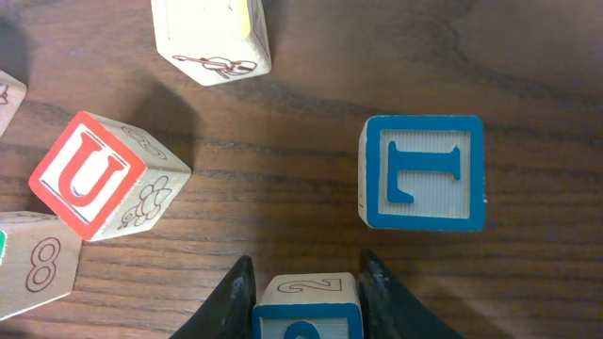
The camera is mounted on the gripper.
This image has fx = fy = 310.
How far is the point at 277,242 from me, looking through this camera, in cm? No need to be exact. 11
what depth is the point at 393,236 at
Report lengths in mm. 109
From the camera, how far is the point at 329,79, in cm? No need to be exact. 12
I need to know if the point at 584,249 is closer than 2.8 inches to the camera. No.
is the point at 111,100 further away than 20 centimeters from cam No.
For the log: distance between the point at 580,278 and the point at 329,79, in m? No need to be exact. 0.11
